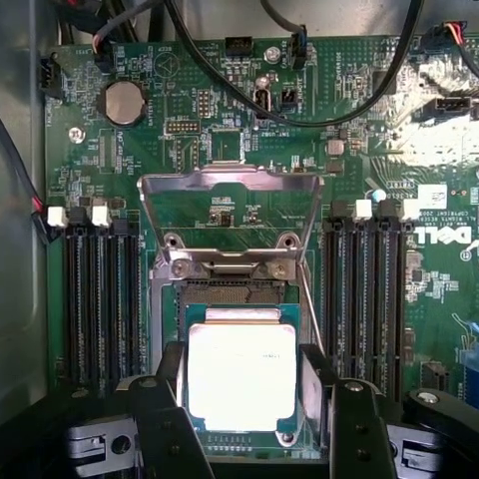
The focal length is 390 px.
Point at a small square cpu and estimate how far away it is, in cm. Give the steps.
Location: (241, 346)
Endpoints: (242, 305), (242, 431)
Apparent span = 431 - 305 = 126 px
Actual span: about 4.5 cm
Distance = focal length * actual span / apparent span = 390 * 4.5 / 126 = 13.9 cm
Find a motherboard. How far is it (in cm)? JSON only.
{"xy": [416, 253], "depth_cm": 18.3}
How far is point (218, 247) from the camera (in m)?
0.19
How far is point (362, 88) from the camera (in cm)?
18.2
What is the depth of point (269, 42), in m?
0.18
